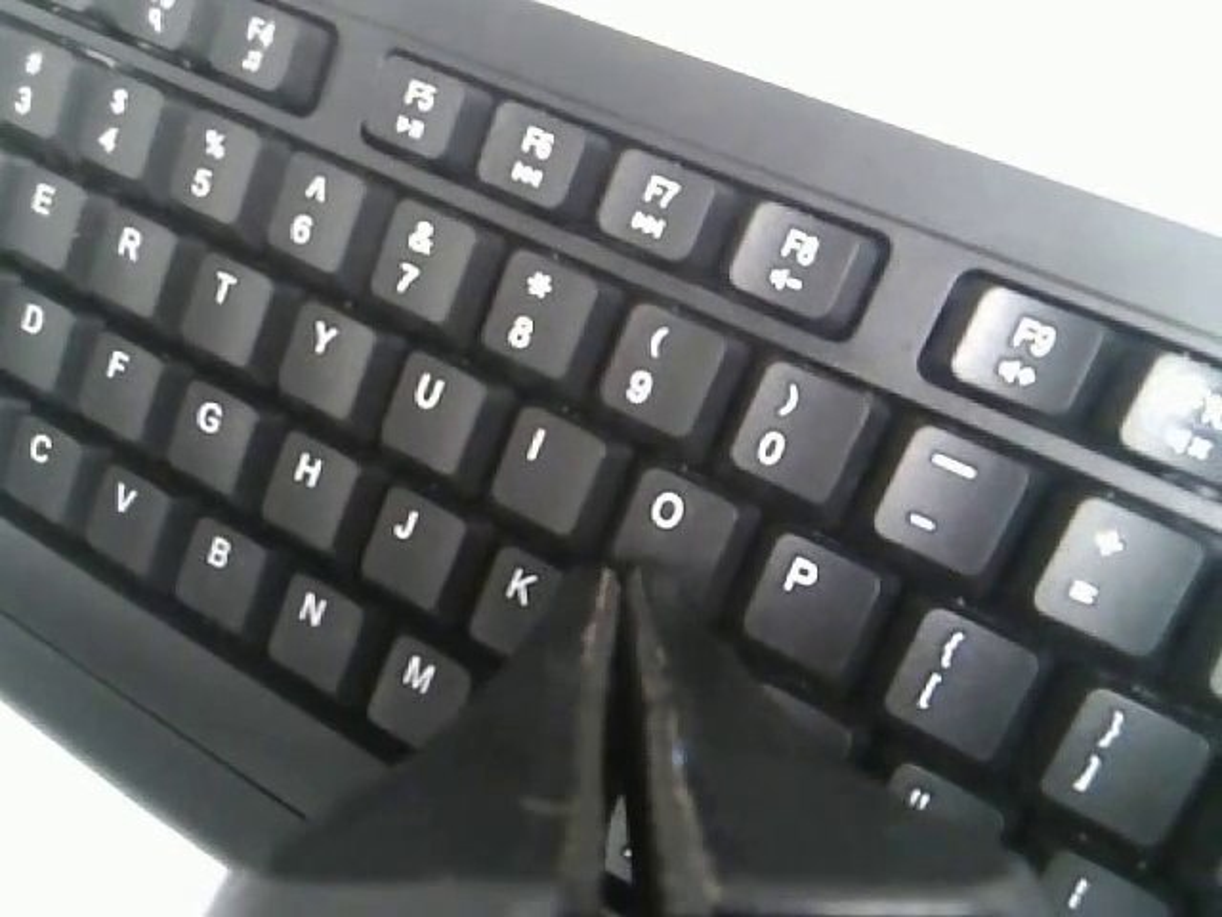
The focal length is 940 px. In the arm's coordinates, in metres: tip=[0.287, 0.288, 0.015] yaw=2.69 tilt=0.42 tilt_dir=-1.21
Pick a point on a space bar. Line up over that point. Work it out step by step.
Space bar: pixel (214, 705)
Going straight down, the gripper lands at: (637, 666)
Gap right in the picture ≈ -0.070 m
Gap up in the picture ≈ -0.016 m
Picture right, in the arm's axes = (cos(yaw), sin(yaw)) = (cos(2.69), sin(2.69)) = (-0.900, 0.436)
Picture up, in the arm's axes = (-sin(yaw), cos(yaw)) = (-0.436, -0.900)
Move = gap right × picture right + gap up × picture up = -0.070 × (-0.900, 0.436) + (-0.016) × (-0.436, -0.900) = (0.070, -0.016) m
New position = tip + move = (0.287, 0.288) + (0.070, -0.016) = (0.357, 0.272) m
Length of the move = √(0.070² + (-0.016)²) = 0.072 m
Lined up before the move (within 0.02 m)? 0.072 ≥ 0.02, so no
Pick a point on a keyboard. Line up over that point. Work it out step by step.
Keyboard: pixel (409, 310)
Going straight down, the gripper lands at: (637, 666)
Gap right in the picture ≈ -0.035 m
Gap up in the picture ≈ 0.047 m
Picture right, in the arm's axes = (cos(yaw), sin(yaw)) = (cos(2.69), sin(2.69)) = (-0.900, 0.436)
Picture up, in the arm's axes = (-sin(yaw), cos(yaw)) = (-0.436, -0.900)
Move = gap right × picture right + gap up × picture up = -0.035 × (-0.900, 0.436) + 0.047 × (-0.436, -0.900) = (0.011, -0.058) m
New position = tip + move = (0.287, 0.288) + (0.011, -0.058) = (0.298, 0.230) m
Length of the move = √(0.011² + (-0.058)²) = 0.059 m
Lined up before the move (within 0.02 m)? 0.059 ≥ 0.02, so no
